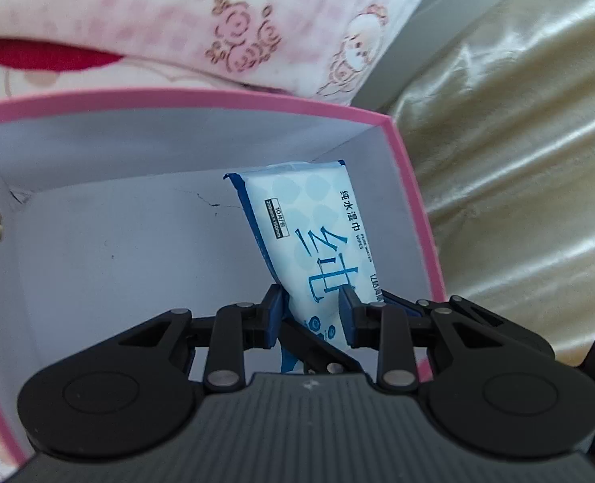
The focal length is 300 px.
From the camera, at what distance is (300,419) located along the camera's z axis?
2.01 inches

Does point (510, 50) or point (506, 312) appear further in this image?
point (506, 312)

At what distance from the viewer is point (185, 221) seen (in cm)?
21.7

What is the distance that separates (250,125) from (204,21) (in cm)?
12.5

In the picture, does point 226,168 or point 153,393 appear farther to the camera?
point 226,168

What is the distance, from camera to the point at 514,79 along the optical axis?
0.385 metres

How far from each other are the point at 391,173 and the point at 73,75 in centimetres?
28.3

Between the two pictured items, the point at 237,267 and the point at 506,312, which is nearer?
the point at 237,267

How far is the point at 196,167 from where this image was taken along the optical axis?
0.721 feet

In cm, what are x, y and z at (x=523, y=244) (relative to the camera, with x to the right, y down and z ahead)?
(42.5, 1.3, 44.7)

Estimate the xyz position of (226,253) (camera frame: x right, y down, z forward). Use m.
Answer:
(-0.056, 0.010, 0.233)

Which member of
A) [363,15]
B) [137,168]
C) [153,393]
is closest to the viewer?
[153,393]

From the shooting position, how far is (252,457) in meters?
0.042

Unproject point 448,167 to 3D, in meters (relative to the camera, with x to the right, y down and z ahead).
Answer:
(0.312, -0.150, 0.548)

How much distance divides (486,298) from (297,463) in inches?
23.70

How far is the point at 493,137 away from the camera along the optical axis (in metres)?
0.463

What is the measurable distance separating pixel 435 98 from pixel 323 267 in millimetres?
491

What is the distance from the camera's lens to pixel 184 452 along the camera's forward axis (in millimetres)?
41

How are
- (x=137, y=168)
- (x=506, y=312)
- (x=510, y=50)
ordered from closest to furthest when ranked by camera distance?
(x=137, y=168) < (x=510, y=50) < (x=506, y=312)

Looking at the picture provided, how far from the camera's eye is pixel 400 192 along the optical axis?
0.232 meters

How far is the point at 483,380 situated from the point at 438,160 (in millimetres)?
614

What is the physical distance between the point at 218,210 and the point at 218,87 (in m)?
0.127

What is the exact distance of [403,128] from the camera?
1.782ft
